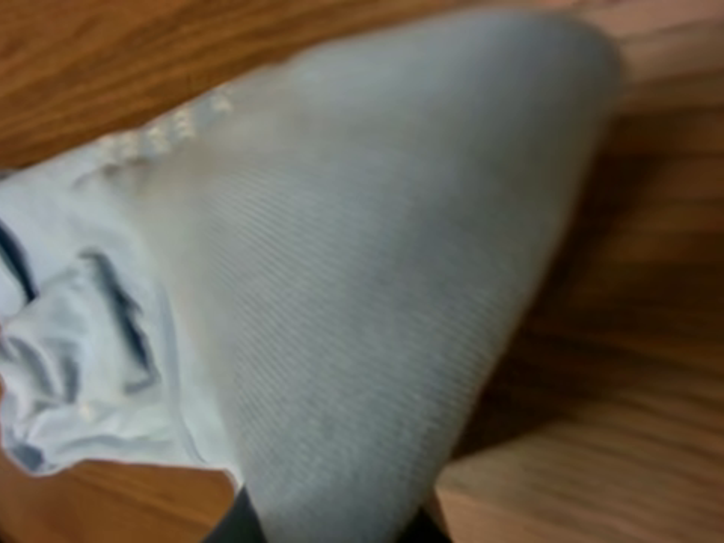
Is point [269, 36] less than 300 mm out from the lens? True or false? true
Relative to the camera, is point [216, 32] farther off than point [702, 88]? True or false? true
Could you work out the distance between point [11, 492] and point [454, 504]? 478 mm
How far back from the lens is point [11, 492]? 457 mm
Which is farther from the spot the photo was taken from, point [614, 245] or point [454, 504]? point [454, 504]
